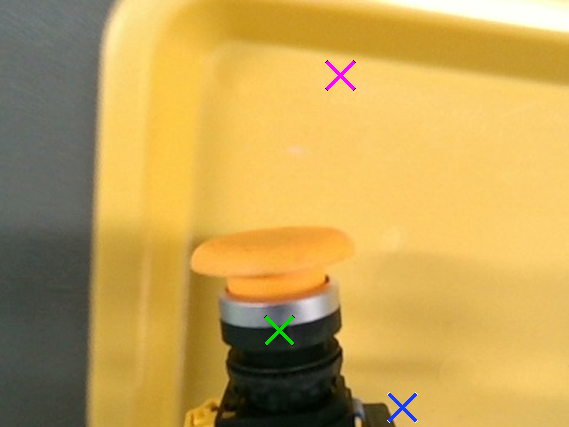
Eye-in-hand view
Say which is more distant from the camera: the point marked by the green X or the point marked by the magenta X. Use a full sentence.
Checking the point marked by the green X against the point marked by the magenta X, the farther from the camera turns out to be the point marked by the magenta X.
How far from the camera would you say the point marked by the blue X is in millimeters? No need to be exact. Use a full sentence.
The depth of the point marked by the blue X is 215 mm.
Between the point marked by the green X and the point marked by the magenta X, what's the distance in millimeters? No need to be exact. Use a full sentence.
The distance separating the point marked by the green X and the point marked by the magenta X is roughly 107 mm.
